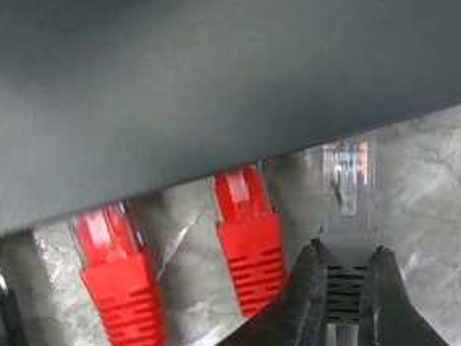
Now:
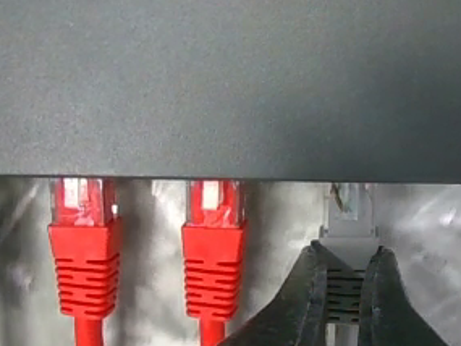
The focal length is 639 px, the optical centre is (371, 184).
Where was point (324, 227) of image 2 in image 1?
moved
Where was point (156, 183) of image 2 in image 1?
out of view
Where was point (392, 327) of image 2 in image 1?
on the gripper
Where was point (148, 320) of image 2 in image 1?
out of view
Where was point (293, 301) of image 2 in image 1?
on the gripper
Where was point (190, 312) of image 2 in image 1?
out of view
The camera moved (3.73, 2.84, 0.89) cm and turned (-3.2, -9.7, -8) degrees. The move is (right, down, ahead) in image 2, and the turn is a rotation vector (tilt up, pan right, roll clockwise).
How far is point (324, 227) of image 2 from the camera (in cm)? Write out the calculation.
In image 1: it moved, so can't triangulate
Depth ≈ 14.2 cm
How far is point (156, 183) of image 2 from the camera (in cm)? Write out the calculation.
In image 1: out of view, so can't triangulate
Depth ≈ 15.2 cm
